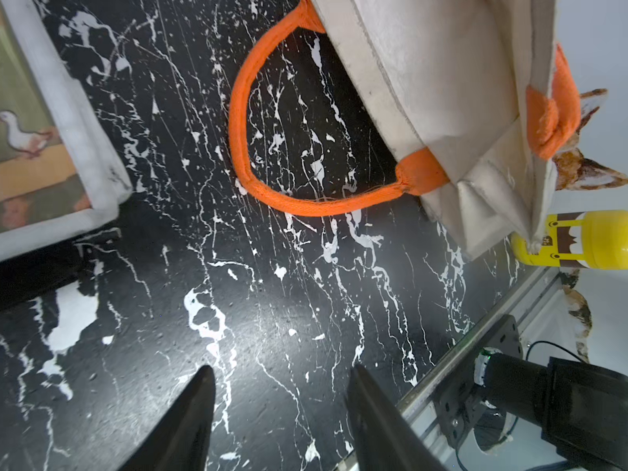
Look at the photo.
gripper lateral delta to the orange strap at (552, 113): right: 0.156 m
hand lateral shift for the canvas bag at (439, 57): right: 0.122 m
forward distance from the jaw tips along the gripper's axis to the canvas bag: 0.177 m
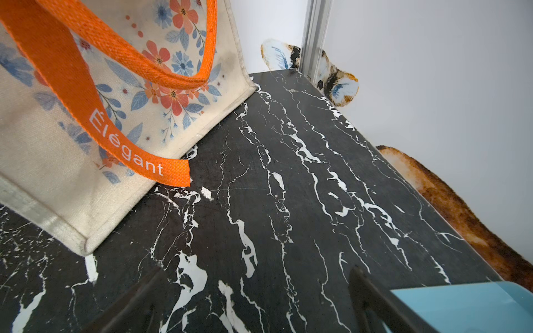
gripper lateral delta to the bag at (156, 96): left: 0.124 m
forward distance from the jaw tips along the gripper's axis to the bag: 0.172 m
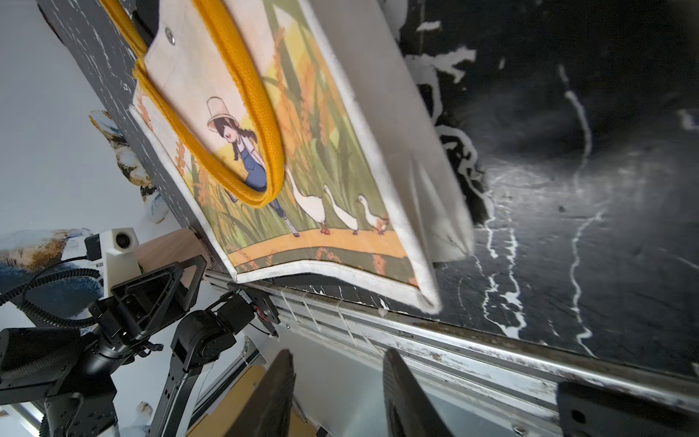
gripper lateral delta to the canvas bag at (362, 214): right: 0.013 m
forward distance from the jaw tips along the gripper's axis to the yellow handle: 0.098 m
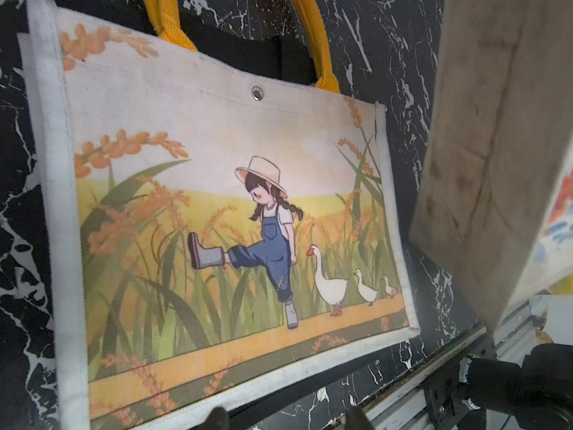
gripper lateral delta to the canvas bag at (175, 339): left: 0.075 m
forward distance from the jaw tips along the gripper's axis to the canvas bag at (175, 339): 0.091 m
